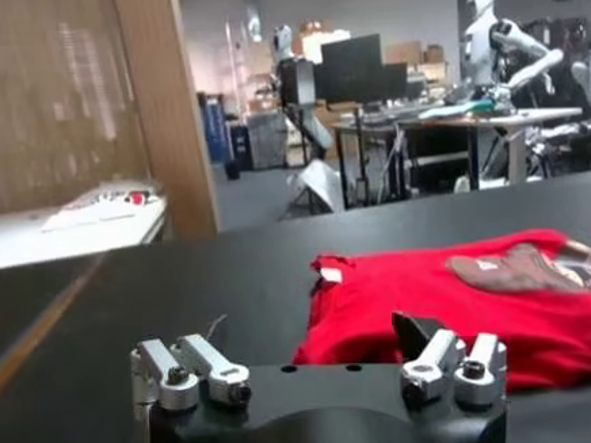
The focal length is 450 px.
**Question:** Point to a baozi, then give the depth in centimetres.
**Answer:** I'd need a view that shows the baozi, and this one doesn't.

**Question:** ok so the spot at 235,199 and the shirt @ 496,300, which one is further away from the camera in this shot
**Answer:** the spot at 235,199

